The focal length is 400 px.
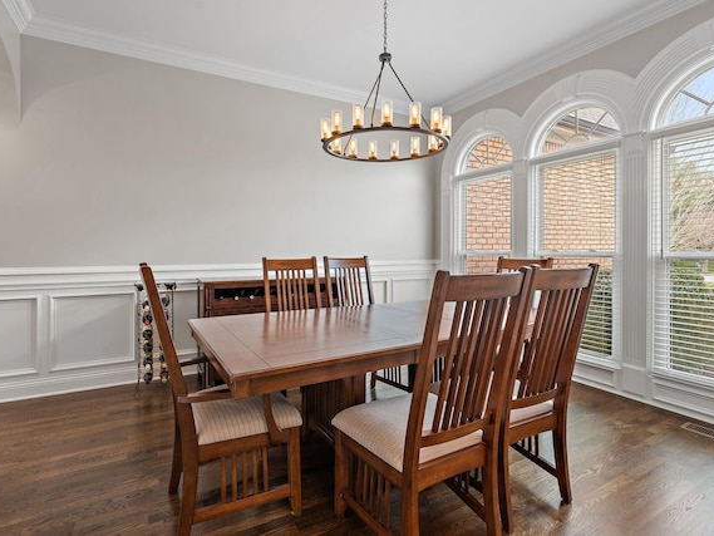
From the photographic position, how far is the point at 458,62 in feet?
12.2

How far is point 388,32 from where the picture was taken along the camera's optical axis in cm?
315

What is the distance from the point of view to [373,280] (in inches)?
177

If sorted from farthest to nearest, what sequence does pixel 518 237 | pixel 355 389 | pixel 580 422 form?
pixel 518 237 → pixel 580 422 → pixel 355 389

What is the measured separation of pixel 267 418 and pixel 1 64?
3118 millimetres

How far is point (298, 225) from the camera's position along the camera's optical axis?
4065 millimetres

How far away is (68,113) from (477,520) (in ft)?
12.6

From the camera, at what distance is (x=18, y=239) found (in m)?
2.91

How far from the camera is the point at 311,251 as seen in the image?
163 inches

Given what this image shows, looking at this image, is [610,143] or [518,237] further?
[518,237]

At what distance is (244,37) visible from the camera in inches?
126

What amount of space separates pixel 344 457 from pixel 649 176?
2.93m

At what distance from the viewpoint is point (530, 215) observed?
3869 mm

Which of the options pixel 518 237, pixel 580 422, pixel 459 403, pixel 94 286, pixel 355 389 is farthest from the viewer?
pixel 518 237

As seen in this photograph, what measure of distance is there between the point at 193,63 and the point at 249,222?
4.83ft

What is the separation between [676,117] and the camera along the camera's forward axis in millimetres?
2888

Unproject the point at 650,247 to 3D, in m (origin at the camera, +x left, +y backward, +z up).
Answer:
(-2.14, -2.98, 0.15)

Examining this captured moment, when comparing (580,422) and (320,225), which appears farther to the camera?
(320,225)

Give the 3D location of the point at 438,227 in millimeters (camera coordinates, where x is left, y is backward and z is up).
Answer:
(-1004, -4967, 496)

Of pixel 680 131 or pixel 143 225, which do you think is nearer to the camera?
pixel 680 131

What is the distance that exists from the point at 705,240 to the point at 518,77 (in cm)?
216

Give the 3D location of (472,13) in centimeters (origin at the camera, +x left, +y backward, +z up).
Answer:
(-84, -294, 186)

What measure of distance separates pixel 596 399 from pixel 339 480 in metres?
2.33
